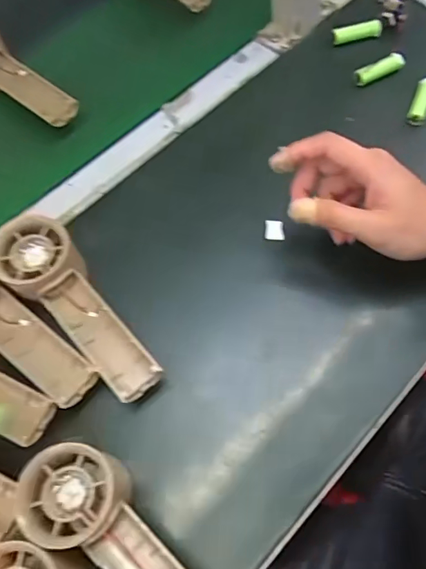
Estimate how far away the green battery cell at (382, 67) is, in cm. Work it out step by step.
Endpoints: (355, 81), (404, 57)
Physical size ≈ 5.4 cm
Size in pixels = sqrt((404 - 355)^2 + (81 - 57)^2) = 55 px
Focal length ≈ 480 px
Depth = focal length * physical size / size in pixels = 480 * 5.4 / 55 = 47.1 cm
